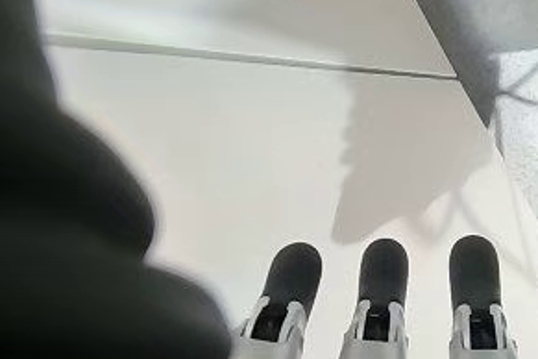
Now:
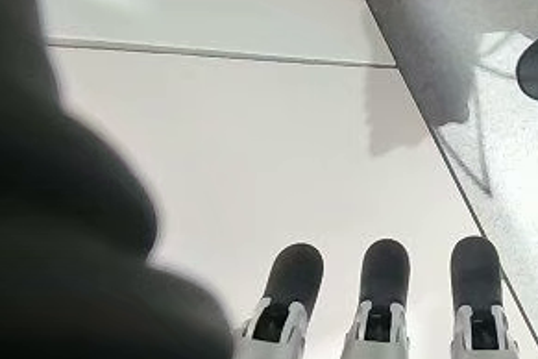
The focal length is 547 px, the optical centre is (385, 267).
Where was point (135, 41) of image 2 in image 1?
[209, 47]
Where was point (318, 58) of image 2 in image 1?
[381, 66]
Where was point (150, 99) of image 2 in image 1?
[227, 107]
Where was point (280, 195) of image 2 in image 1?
[358, 208]
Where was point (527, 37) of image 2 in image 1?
out of view
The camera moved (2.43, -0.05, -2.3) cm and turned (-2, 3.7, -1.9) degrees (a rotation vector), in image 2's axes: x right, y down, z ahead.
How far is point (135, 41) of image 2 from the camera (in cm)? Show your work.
Same point in image 1: (209, 47)
Lens distortion: small
Without the rotation = (209, 47) rotated by (2, -3.7, 1.9) degrees = (174, 12)
Shift in x = 174 - 135 = 39 px
Pixels from centre = 174 - 385 = -211 px
Depth = (focal length * move right - pixels from centre * move ahead) / shift = (547 * 2.43 - (-211) * (-2.3)) / 39 = (1329.21 - 485.3) / 39 = 843.91 / 39 = 21.6 cm
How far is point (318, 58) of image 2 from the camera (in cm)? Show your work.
Same point in image 1: (381, 66)
Lens distortion: small
Without the rotation = (381, 66) rotated by (2, -3.7, 1.9) degrees = (352, 43)
Shift in x = 352 - 318 = 34 px
Pixels from centre = 352 - 385 = -33 px
Depth = (focal length * move right - pixels from centre * move ahead) / shift = (547 * 2.43 - (-33) * (-2.3)) / 34 = (1329.21 - 75.9) / 34 = 1253.31 / 34 = 36.9 cm
